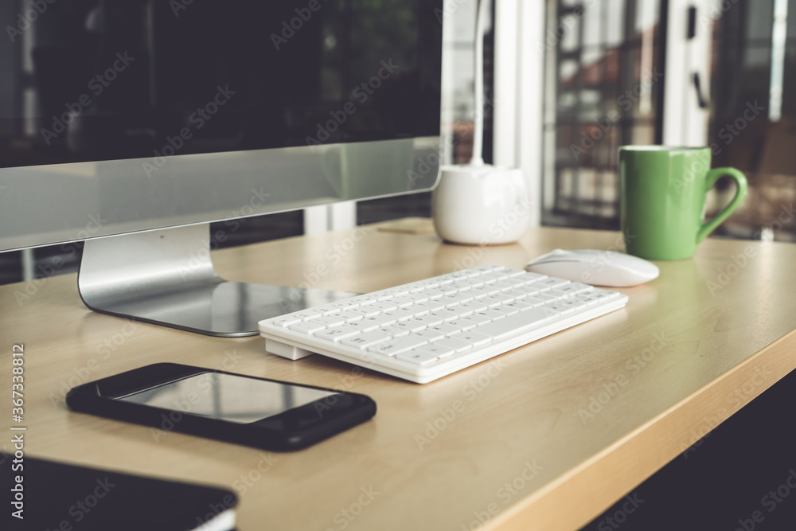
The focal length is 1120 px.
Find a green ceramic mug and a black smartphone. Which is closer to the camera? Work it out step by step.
Green ceramic mug: at (669, 198), depth ~ 93.5 cm
Black smartphone: at (224, 406), depth ~ 56.6 cm
Comparison: 56.6 < 93.5
Answer: black smartphone
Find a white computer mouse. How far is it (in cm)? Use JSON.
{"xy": [595, 267], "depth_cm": 82.4}
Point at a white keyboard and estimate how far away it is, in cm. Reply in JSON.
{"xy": [438, 320], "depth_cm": 67.0}
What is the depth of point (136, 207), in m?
0.69
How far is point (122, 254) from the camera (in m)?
0.76
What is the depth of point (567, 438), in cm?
55.3
